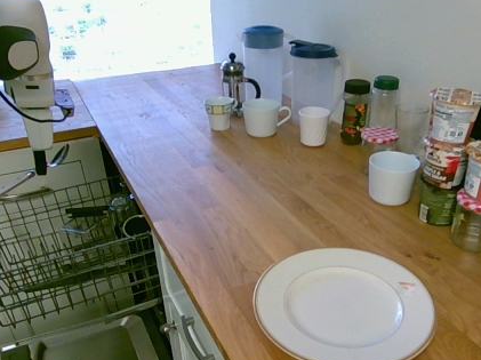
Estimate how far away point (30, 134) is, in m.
0.803
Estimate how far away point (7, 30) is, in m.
0.698
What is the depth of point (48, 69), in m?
0.822
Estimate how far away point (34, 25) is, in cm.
76.2
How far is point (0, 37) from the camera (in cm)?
68.8
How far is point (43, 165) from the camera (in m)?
0.932
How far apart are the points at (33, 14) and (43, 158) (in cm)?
28.5
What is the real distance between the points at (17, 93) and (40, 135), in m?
0.079
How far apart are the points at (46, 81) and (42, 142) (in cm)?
11.4
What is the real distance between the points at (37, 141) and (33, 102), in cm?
7.0
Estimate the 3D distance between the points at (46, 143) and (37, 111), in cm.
5.9
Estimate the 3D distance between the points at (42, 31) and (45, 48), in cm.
2.9
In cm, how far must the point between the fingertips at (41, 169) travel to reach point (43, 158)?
3.8
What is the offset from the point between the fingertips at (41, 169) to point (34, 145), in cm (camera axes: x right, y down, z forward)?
5.6, -2.7, -13.1
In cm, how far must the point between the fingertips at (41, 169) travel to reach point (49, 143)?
14.7
